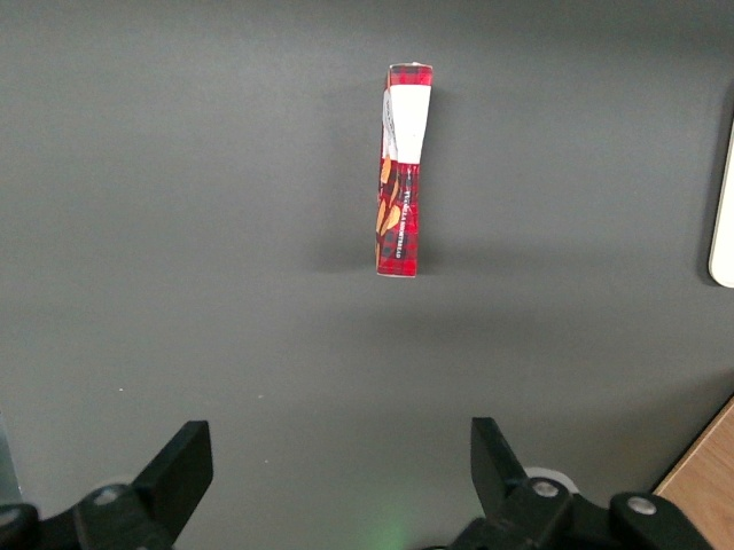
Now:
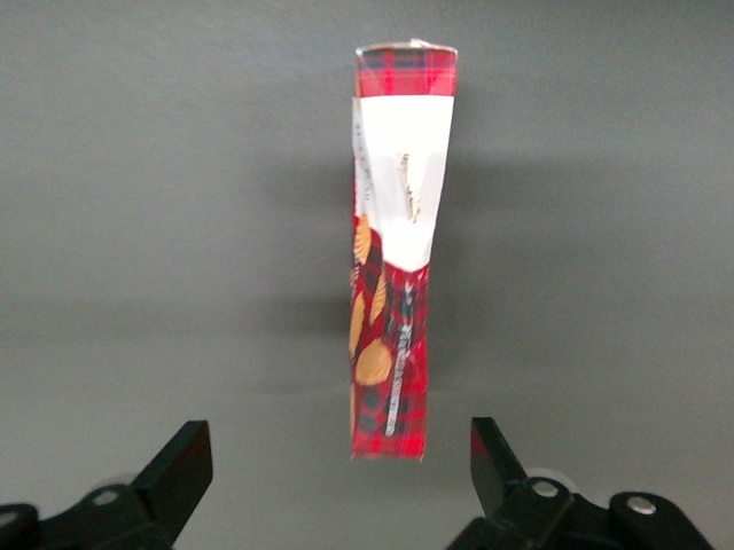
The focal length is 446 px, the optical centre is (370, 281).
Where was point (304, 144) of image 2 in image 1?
[356, 119]
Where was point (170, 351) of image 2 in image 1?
[268, 240]
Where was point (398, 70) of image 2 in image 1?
[407, 74]
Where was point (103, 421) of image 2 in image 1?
[222, 286]
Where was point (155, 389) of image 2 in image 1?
[256, 265]
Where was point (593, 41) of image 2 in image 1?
[510, 69]
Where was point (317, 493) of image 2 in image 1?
[349, 344]
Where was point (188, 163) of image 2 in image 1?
[292, 127]
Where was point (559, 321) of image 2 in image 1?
[499, 229]
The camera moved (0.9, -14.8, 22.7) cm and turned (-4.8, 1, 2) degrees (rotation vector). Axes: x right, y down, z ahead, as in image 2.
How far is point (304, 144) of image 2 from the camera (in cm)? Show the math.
Same point in image 1: (356, 119)
Lens distortion: small
Without the rotation = (356, 119) rotated by (4.8, -1, -2) degrees = (341, 76)
Shift in y = 76 - 144 = -68 px
Pixels from centre = 76 - 281 = -205 px
Depth = (focal length * move down - pixels from centre * move ahead) / shift = (446 * (-14.8) - (-205) * 22.7) / (-68) = (-6600.8 - (-4653.5)) / (-68) = -1947.3 / (-68) = 28.6 cm
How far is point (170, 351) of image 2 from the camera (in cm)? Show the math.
Same point in image 1: (268, 240)
Lens distortion: small
Without the rotation = (268, 240) rotated by (4.8, -1, -2) degrees = (257, 205)
Shift in y = 205 - 351 = -146 px
Pixels from centre = 205 - 281 = -76 px
Depth = (focal length * move down - pixels from centre * move ahead) / shift = (446 * (-14.8) - (-76) * 22.7) / (-146) = (-6600.8 - (-1725.2)) / (-146) = -4875.6 / (-146) = 33.4 cm
